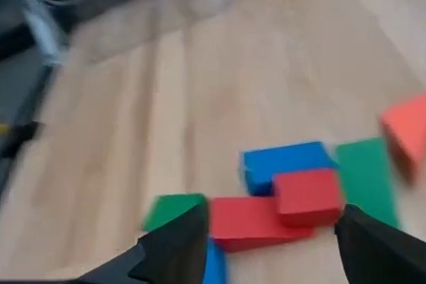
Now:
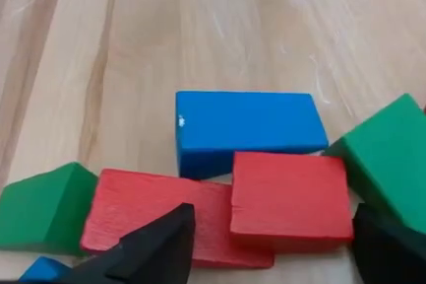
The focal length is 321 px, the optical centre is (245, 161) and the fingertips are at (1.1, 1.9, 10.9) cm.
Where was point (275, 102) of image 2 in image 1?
[300, 145]
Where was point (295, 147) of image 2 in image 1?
[311, 168]
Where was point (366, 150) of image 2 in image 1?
[348, 165]
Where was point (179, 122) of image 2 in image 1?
[248, 169]
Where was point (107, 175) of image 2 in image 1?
[217, 200]
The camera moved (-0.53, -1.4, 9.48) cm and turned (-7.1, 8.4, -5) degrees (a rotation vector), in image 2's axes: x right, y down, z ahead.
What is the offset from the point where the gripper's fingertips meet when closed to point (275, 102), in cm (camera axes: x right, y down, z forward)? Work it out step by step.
Same point in image 1: (300, 145)
Lens distortion: small
Corrected for the turn = (300, 145) rotated by (7.1, -8.4, 5) degrees = (256, 108)
Parallax in x = 256 - 275 = -19 px
Pixels from centre = 256 - 245 = 11 px
Depth = (focal length * move right - pixels from centre * move ahead) / parallax = (321 * (-0.53) - 11 * 9.48) / (-19) = (-170.13 - 104.28) / (-19) = -274.41 / (-19) = 14.4 cm
Right of the camera = (x - centre x) * depth / focal length = (275 - 245) * 14.4 / 321 = 1.3 cm
Down from the camera = (y - centre y) * depth / focal length = (102 - 161) * 14.4 / 321 = -2.6 cm
From the fingertips = (right, down, depth) - fingertips = (1.3, -2.6, 14.4) - (1.1, 1.9, 10.9) = (0.2, -4.5, 3.5) cm
Between the fingers? no
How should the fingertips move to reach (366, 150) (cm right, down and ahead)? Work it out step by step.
Same point in image 1: (348, 165)
Lens distortion: small
Corrected for the turn = (348, 165) rotated by (7.1, -8.4, 5) degrees = (299, 132)
Parallax in x = 299 - 366 = -67 px
Pixels from centre = 299 - 245 = 54 px
Depth = (focal length * move right - pixels from centre * move ahead) / parallax = (321 * (-0.53) - 54 * 9.48) / (-67) = (-170.13 - 511.92) / (-67) = -682.05 / (-67) = 10.2 cm
Right of the camera = (x - centre x) * depth / focal length = (366 - 245) * 10.2 / 321 = 3.8 cm
Down from the camera = (y - centre y) * depth / focal length = (150 - 161) * 10.2 / 321 = -0.3 cm
From the fingertips = (right, down, depth) - fingertips = (3.8, -0.3, 10.2) - (1.1, 1.9, 10.9) = (2.7, -2.2, -0.7) cm
Between the fingers? no
